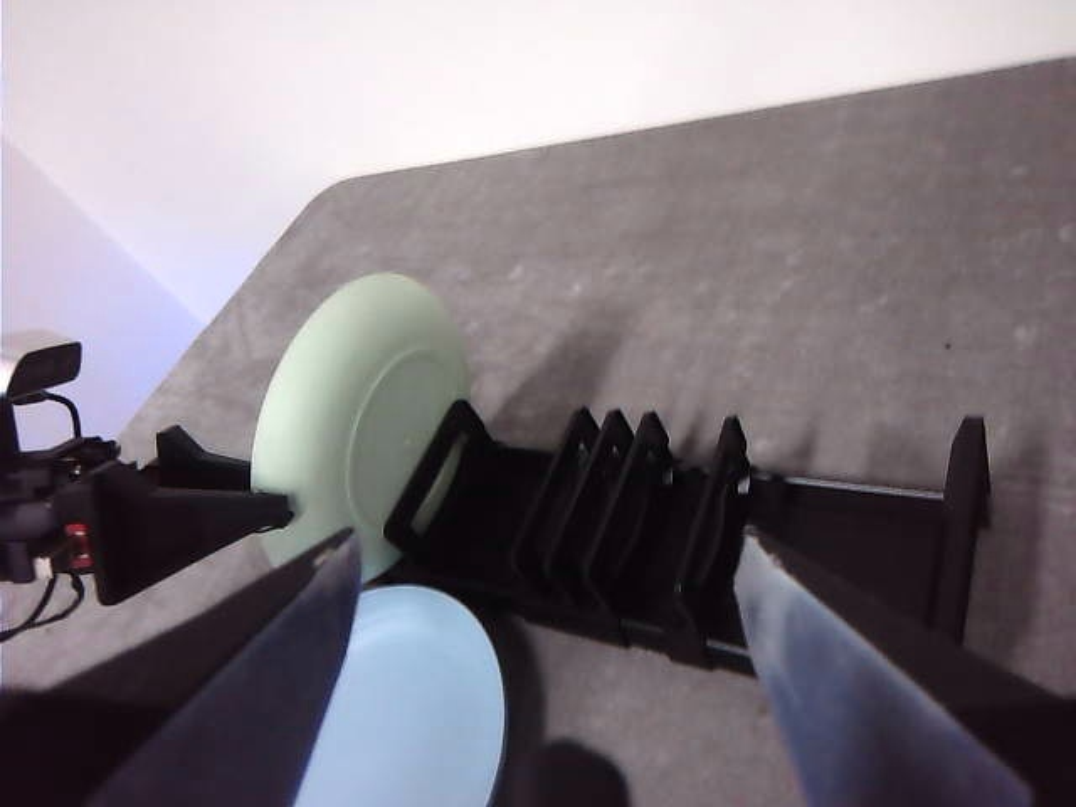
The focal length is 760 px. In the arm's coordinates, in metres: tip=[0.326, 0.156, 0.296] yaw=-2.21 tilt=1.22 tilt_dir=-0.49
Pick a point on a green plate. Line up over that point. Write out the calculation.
Green plate: at (345, 414)
Spot straight below the gripper: below the image
Gap right in the image ~ -0.173 m
Gap up in the image ~ 0.221 m
Image right, in the arm's axes = (cos(yaw), sin(yaw)) = (cos(-2.21), sin(-2.21)) = (-0.597, -0.803)
Image up, in the arm's axes = (-sin(yaw), cos(yaw)) = (0.803, -0.597)
Move = gap right * image right + gap up * image up = -0.173 * (-0.597, -0.803) + 0.221 * (0.803, -0.597) = (0.281, 0.007) m
Target = tip + move = (0.326, 0.156) + (0.281, 0.007) = (0.607, 0.163) m
Distance to move = sqrt(0.281**2 + 0.007**2) = 0.281 m
Lined up before moving (within 0.02 m)? 0.281 >= 0.02, so no
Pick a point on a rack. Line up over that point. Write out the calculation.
Rack: at (673, 522)
Spot straight below the gripper: below the image
Gap right in the image ~ -0.026 m
Gap up in the image ~ 0.203 m
Image right, in the arm's axes = (cos(yaw), sin(yaw)) = (cos(-2.21), sin(-2.21)) = (-0.597, -0.803)
Image up, in the arm's axes = (-sin(yaw), cos(yaw)) = (0.803, -0.597)
Move = gap right * image right + gap up * image up = -0.026 * (-0.597, -0.803) + 0.203 * (0.803, -0.597) = (0.179, -0.100) m
Target = tip + move = (0.326, 0.156) + (0.179, -0.100) = (0.505, 0.056) m
Distance to move = sqrt(0.179**2 + (-0.100)**2) = 0.205 m
Lined up before moving (within 0.02 m)? 0.205 >= 0.02, so no
